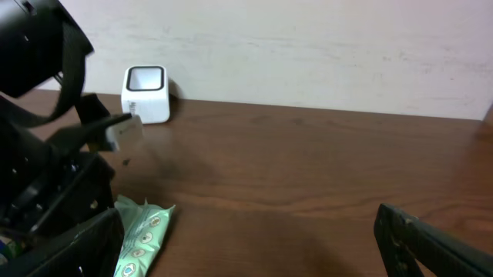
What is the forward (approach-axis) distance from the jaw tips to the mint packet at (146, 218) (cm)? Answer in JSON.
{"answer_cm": 13.7}
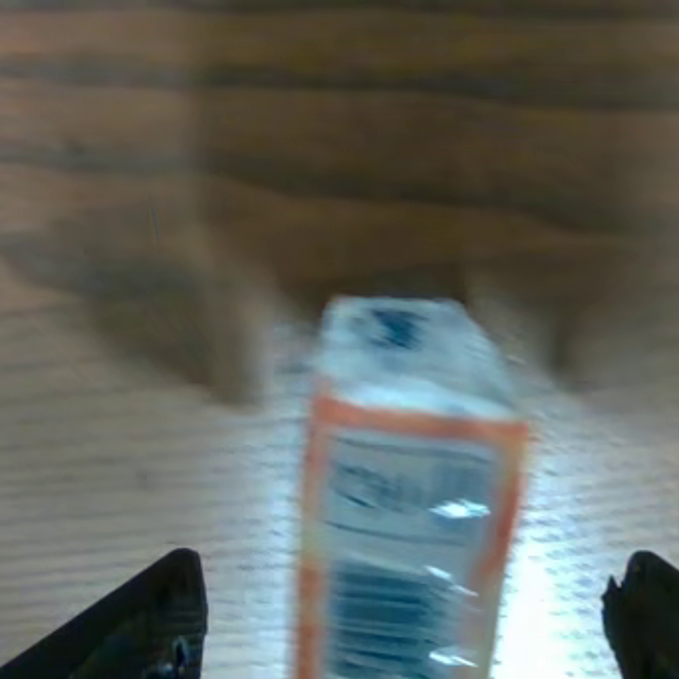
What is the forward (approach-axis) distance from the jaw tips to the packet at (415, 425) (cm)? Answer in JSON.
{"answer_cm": 0.9}
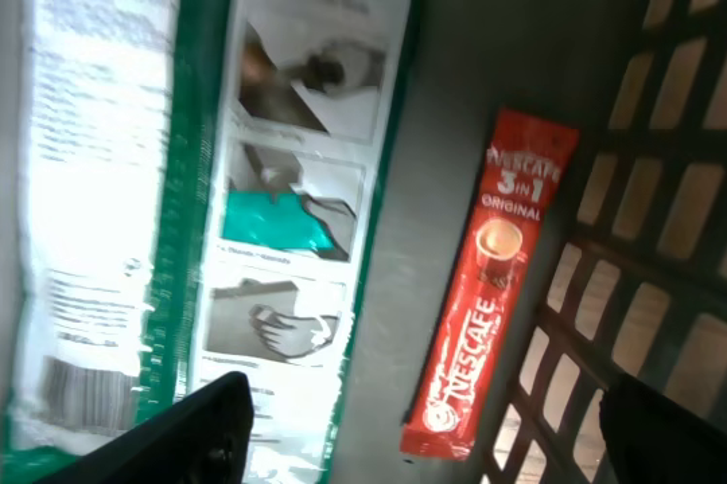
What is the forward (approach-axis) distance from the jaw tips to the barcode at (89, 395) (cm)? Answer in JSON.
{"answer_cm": 6.5}
